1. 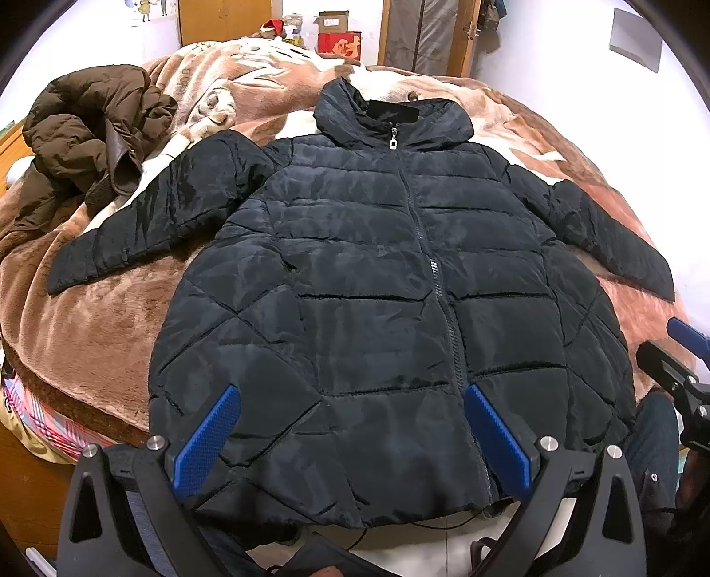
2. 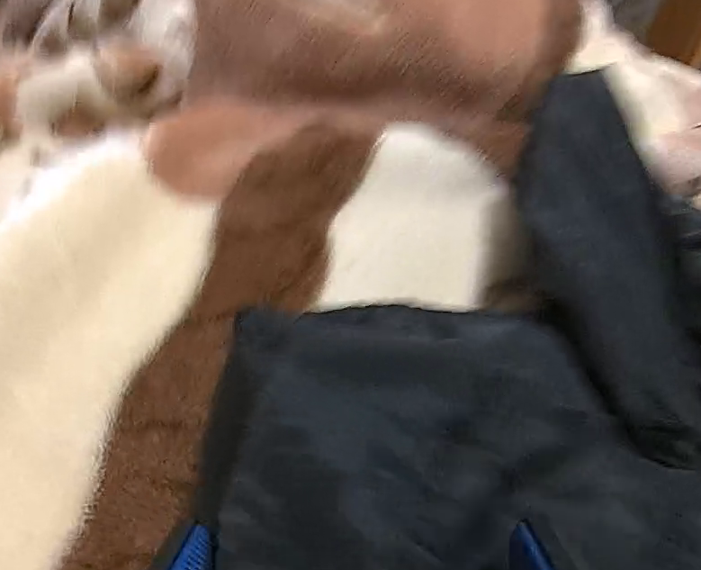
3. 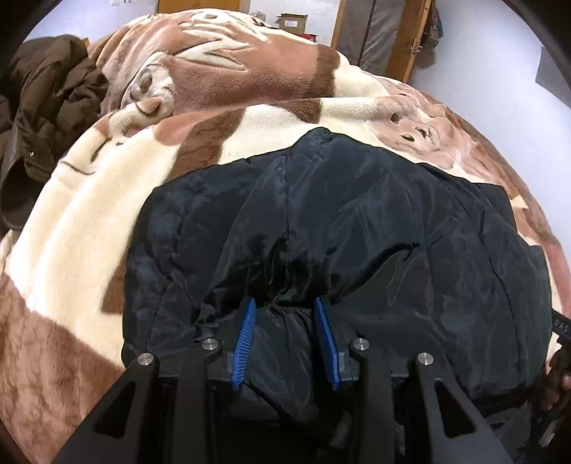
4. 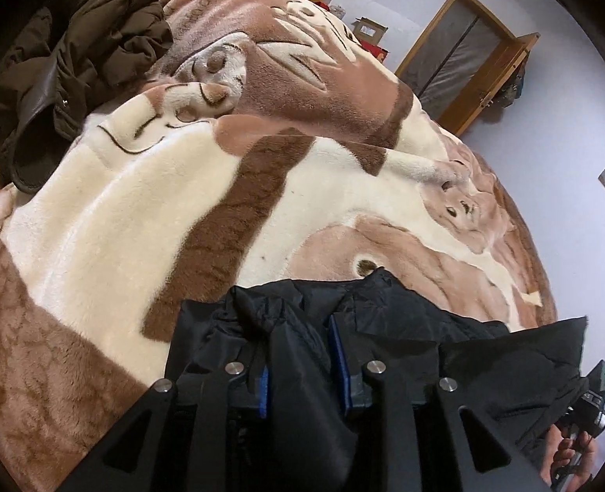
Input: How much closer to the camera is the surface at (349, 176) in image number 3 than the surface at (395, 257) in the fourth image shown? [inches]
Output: 6.5 inches.
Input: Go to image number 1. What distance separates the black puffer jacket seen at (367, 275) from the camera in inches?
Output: Approx. 10.1 inches.
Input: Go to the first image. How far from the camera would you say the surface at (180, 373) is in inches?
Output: Approx. 6.5 inches.
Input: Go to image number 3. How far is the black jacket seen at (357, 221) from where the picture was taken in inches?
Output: Approx. 4.5 inches.
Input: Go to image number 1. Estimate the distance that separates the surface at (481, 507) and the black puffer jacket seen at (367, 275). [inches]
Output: Approx. 8.8 inches.
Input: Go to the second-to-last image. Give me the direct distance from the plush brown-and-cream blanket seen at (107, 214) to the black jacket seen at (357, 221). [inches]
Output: Approx. 9.2 inches.
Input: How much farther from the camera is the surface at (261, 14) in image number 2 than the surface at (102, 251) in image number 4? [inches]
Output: 8.3 inches.
